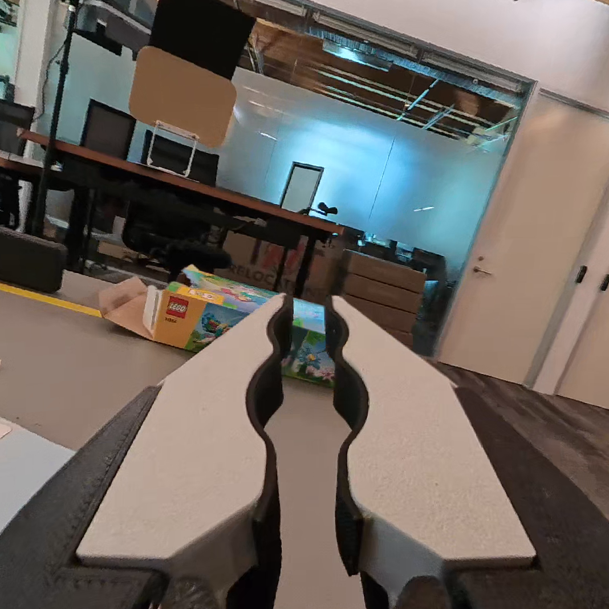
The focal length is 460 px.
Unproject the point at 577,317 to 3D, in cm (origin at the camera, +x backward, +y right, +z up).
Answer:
(-409.4, 245.5, -15.8)

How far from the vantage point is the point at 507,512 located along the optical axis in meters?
0.067

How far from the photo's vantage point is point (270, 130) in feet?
12.865

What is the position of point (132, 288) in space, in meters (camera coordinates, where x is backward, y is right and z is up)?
(-0.610, -0.225, 0.015)

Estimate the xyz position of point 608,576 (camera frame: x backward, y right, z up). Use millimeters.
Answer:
(-58, 41, -37)

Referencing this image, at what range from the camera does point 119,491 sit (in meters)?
0.072

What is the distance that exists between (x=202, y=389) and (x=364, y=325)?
0.145 feet

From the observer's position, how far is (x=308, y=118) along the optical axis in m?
3.913

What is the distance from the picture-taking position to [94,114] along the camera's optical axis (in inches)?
100.80

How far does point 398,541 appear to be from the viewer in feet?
0.209

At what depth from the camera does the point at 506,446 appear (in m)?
0.079

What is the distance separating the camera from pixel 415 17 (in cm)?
370.8

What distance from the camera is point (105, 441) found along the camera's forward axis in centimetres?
8.2
